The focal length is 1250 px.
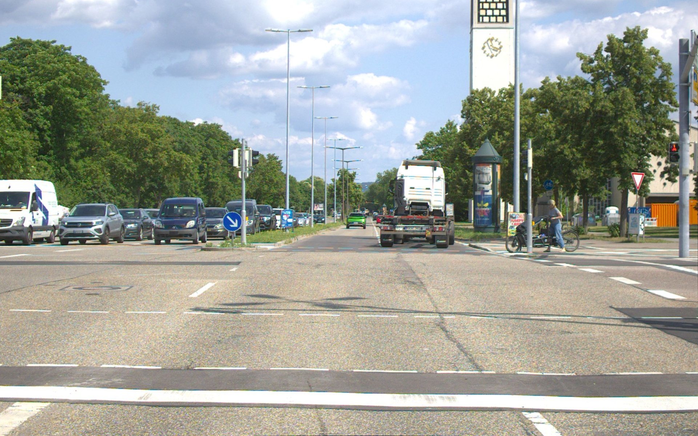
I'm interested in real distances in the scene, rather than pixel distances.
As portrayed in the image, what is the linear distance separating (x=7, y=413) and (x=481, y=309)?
896 centimetres

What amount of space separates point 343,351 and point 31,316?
14.2ft

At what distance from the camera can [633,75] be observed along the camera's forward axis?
59535mm

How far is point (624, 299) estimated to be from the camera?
1768 centimetres

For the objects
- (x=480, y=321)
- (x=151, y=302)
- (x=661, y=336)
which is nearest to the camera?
(x=661, y=336)

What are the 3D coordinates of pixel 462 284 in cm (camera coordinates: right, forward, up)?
(182, 2000, -107)

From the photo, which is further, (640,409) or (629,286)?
(629,286)

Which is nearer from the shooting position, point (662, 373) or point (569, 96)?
point (662, 373)

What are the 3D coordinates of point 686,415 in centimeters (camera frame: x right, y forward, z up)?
(235, 870, -137)

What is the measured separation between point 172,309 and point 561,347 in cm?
529

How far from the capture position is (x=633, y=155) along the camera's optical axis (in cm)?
5806

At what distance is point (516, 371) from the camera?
10.7 metres

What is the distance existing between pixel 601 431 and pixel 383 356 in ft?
12.2

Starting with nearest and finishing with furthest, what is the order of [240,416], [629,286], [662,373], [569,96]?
[240,416], [662,373], [629,286], [569,96]

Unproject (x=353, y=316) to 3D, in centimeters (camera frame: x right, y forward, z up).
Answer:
(6, 1502, -118)

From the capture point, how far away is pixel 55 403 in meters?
8.63

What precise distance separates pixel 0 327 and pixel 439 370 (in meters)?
5.29

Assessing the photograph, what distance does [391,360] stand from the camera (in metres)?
11.4

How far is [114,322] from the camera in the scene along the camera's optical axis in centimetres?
1399

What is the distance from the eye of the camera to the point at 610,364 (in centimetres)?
1116

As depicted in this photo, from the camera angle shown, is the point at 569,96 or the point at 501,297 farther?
the point at 569,96

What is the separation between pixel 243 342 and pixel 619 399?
14.4 ft

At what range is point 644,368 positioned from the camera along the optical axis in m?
11.0
